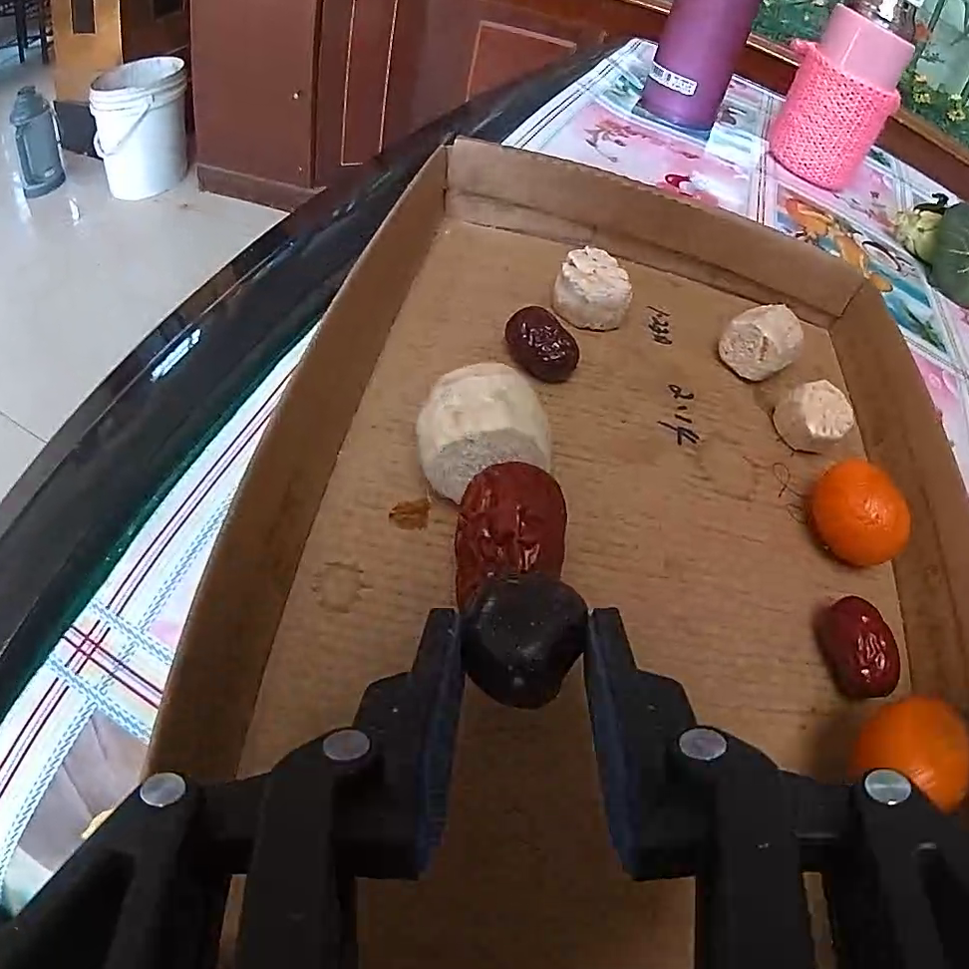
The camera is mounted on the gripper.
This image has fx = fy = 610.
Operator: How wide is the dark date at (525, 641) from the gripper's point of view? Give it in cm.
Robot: about 2.4 centimetres
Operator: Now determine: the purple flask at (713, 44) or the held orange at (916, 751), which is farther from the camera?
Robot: the purple flask
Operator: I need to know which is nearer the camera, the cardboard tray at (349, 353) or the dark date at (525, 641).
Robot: the dark date
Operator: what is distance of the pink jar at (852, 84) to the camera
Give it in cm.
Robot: about 33.3 centimetres
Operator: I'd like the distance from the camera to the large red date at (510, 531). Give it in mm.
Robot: about 139 millimetres
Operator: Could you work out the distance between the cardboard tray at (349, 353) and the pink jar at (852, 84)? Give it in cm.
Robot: about 40.9 centimetres
